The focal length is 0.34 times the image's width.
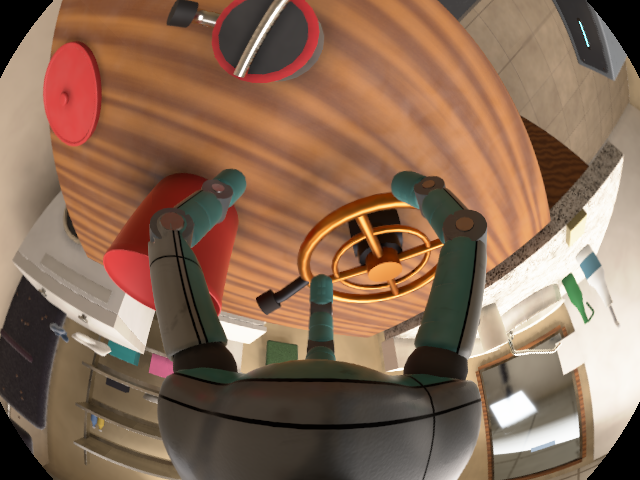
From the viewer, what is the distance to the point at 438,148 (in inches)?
8.22

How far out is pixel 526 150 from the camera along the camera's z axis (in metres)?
0.191

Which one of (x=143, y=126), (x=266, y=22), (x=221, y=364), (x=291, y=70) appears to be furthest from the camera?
(x=143, y=126)

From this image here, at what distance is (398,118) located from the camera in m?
0.186

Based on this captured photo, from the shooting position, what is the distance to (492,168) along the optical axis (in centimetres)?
22.1

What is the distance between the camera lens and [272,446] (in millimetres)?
18

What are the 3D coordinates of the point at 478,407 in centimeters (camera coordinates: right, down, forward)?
(3.8, 4.0, 3.0)

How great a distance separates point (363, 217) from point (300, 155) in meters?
0.094

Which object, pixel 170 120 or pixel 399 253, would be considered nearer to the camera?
pixel 170 120

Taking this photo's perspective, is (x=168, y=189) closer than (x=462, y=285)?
No

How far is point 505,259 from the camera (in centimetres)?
42.2

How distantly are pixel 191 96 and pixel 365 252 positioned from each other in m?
0.264

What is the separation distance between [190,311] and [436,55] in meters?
0.256

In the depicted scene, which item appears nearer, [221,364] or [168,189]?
[221,364]

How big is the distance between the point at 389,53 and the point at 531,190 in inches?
13.25

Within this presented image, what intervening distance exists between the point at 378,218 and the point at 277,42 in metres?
0.231

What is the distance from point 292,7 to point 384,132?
15.6 centimetres

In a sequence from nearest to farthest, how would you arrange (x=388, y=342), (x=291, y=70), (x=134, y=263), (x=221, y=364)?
(x=221, y=364) → (x=291, y=70) → (x=134, y=263) → (x=388, y=342)

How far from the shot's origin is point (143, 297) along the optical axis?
8.43 inches

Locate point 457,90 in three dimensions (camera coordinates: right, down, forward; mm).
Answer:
(143, -155, 154)

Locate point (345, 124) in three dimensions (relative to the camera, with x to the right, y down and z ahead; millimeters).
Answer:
(25, -115, 193)

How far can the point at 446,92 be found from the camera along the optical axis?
15.8cm

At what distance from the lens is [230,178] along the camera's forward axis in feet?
0.337
